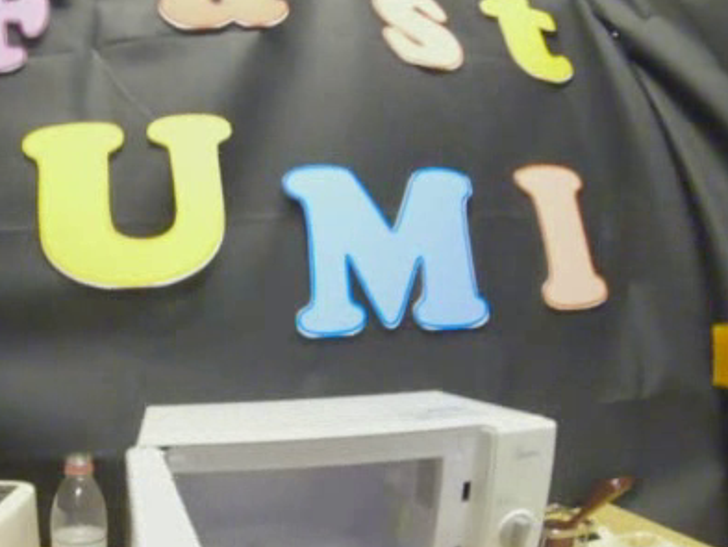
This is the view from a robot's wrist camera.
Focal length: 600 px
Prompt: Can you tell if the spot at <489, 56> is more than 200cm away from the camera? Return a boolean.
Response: False

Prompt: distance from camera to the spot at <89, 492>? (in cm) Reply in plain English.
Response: The camera is separated from the spot at <89, 492> by 57.5cm.

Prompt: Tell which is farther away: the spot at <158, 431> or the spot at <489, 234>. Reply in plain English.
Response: In this photo, of the spot at <158, 431> and the spot at <489, 234>, the more distant one is the spot at <489, 234>.

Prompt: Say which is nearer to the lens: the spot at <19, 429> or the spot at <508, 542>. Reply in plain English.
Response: Comparing the spot at <19, 429> and the spot at <508, 542>, the smaller distance from the camera belongs to the spot at <508, 542>.

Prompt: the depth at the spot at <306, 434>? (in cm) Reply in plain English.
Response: The spot at <306, 434> has a depth from the camera of 55.5cm.

